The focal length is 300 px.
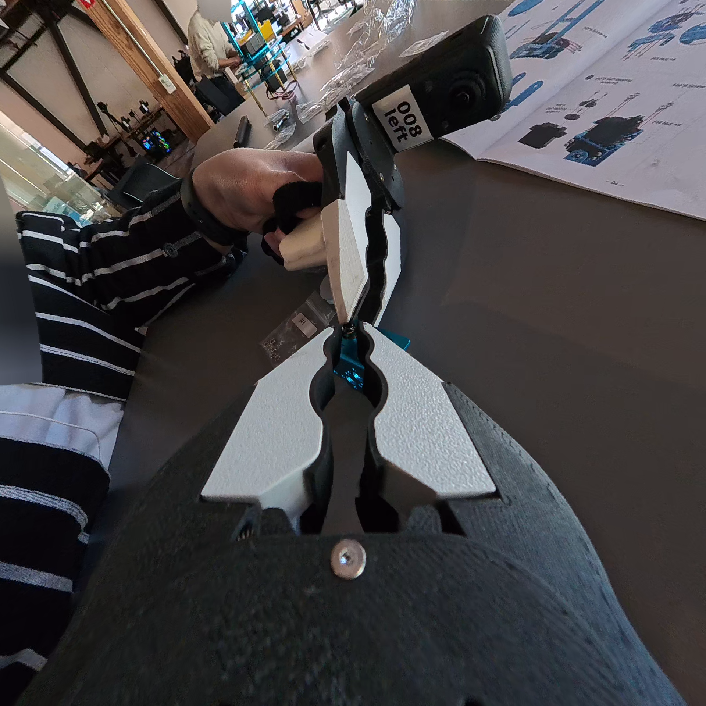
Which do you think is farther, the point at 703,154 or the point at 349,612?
the point at 703,154

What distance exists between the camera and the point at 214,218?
0.255 meters

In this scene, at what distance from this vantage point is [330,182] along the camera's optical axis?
0.530 ft

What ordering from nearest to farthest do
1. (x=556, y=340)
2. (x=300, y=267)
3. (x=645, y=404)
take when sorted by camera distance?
1. (x=645, y=404)
2. (x=556, y=340)
3. (x=300, y=267)

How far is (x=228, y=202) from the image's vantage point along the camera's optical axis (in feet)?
0.779

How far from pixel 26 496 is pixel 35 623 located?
2.83 inches

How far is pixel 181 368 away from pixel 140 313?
0.120m

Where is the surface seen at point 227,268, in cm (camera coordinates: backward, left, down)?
(-32.2, 13.6, -9.1)

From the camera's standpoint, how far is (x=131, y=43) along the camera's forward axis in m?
2.620

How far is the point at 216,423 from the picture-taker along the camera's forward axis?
8.2 cm

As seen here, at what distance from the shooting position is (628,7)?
0.237m

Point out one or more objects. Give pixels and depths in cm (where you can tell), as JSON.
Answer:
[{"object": "open instruction booklet", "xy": [611, 114], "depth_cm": 20.0}, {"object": "small clear hardware bag", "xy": [293, 337]}, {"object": "screw", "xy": [348, 328], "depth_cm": 15.0}, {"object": "striped sleeve", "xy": [114, 259], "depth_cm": 30.6}, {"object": "person", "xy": [210, 45], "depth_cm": 297.1}, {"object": "dark table", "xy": [534, 306], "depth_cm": 15.9}]

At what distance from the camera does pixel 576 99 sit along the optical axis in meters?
0.221

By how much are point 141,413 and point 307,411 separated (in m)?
0.268

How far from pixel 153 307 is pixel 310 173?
0.828 ft

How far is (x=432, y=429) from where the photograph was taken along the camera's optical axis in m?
0.079

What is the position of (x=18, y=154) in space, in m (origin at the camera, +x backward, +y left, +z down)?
(-3.161, 3.569, -2.117)

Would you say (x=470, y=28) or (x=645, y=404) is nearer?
(x=645, y=404)
